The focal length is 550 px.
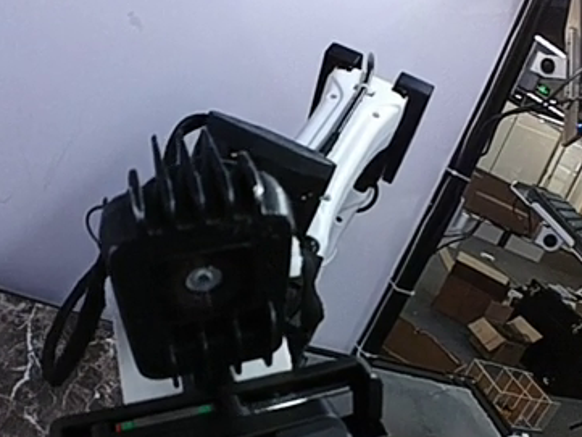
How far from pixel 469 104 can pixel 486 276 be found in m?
3.074

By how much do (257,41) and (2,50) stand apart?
0.339 metres

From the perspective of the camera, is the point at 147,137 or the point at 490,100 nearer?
the point at 147,137

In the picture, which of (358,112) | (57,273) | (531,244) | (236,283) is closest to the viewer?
(236,283)

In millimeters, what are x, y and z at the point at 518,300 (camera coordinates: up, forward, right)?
(-541, 3507, 1540)

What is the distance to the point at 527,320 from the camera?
3.415 metres

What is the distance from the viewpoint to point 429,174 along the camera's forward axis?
0.820 meters

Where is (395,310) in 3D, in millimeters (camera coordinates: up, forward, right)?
(-149, 888, 172)

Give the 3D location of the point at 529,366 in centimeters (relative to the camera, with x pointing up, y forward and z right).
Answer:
(-93.3, 323.7, 153.4)

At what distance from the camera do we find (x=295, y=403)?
159mm

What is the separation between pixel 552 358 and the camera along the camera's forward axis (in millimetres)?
3158

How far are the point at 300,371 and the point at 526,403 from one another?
9.687ft

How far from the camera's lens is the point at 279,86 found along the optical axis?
73.0cm

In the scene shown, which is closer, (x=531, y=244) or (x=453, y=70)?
(x=453, y=70)

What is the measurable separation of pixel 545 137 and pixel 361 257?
3987mm

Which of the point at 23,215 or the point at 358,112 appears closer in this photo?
the point at 358,112

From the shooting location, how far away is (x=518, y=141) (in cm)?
420.2

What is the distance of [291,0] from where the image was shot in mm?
690

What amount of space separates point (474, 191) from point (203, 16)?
47.8 cm

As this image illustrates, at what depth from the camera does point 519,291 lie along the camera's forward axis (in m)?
3.568

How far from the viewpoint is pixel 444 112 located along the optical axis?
0.785 m

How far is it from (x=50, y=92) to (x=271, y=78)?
295 mm

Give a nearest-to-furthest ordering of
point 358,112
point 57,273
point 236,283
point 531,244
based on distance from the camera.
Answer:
point 236,283 < point 358,112 < point 57,273 < point 531,244
